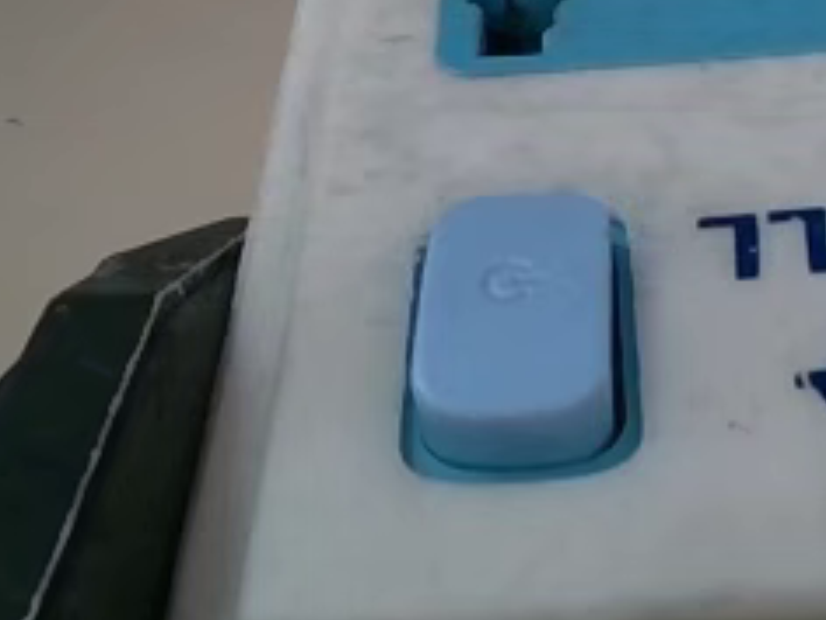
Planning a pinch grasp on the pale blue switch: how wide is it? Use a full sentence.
The physical width of the pale blue switch comes out to 0.010 meters.
